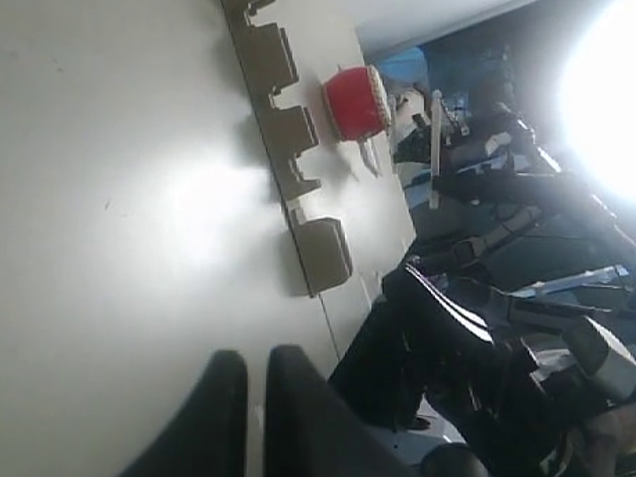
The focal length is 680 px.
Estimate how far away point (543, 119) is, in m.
2.707
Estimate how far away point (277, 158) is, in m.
0.839
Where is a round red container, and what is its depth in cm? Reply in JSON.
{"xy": [356, 99], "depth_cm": 128.8}
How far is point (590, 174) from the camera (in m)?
2.602
